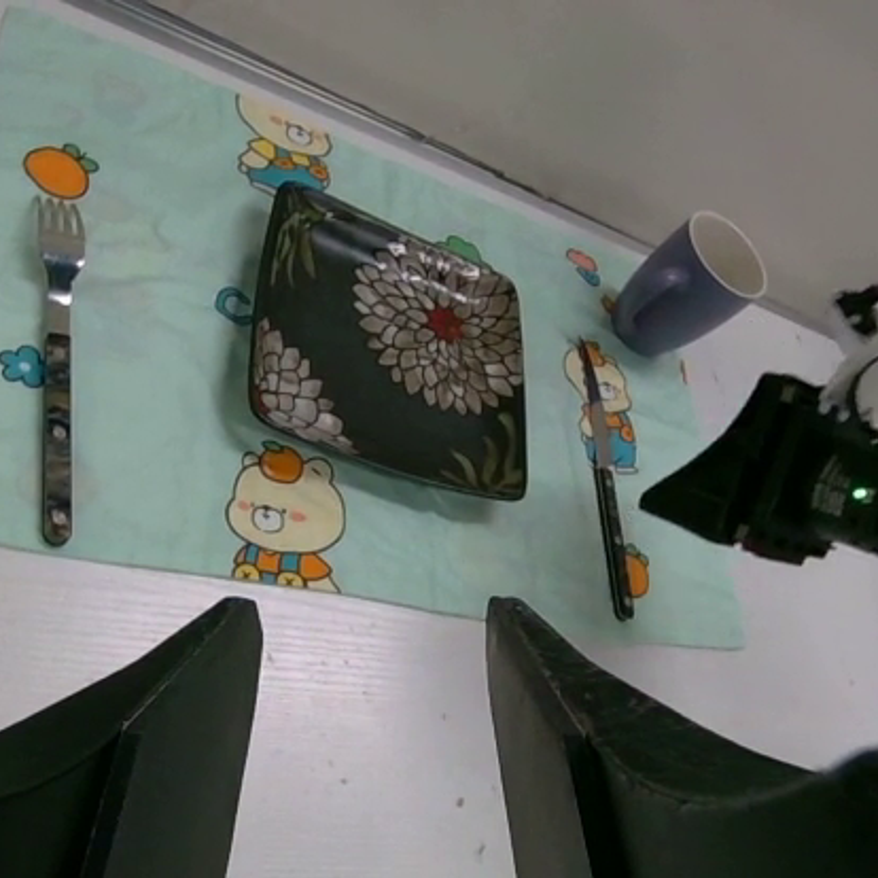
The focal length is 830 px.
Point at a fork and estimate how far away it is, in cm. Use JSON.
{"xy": [56, 404], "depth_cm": 41.6}
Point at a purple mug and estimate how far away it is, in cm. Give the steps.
Position in the image: (683, 287)
Opposite edges: (623, 339), (747, 239)
Span in pixels = √((747 − 623)² + (339 − 239)²) = 159 px
True span ≈ 12.0 cm
Depth = focal length × true span / span in pixels = 830 × 12.0 / 159 = 62.6 cm
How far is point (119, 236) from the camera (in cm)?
48.2
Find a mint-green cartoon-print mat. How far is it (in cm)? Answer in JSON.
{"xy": [141, 319], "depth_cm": 46.8}
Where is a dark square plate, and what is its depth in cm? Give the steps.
Position in the image: (384, 340)
Opposite edges: (258, 297), (525, 395)
Span in pixels = √((525 − 258)² + (395 − 297)²) = 284 px
True span ≈ 19.2 cm
Depth = focal length × true span / span in pixels = 830 × 19.2 / 284 = 56.1 cm
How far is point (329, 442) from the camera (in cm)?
47.9
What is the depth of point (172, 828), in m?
0.096
